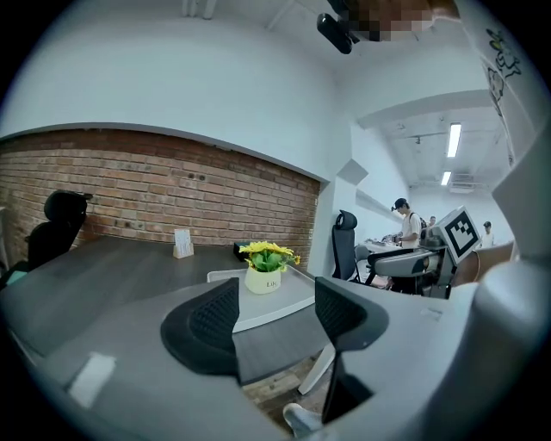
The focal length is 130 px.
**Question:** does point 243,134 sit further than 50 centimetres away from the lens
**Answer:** yep

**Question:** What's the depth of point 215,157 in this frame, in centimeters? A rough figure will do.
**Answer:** Point 215,157 sits about 77 centimetres away.

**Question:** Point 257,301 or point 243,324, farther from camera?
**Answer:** point 257,301

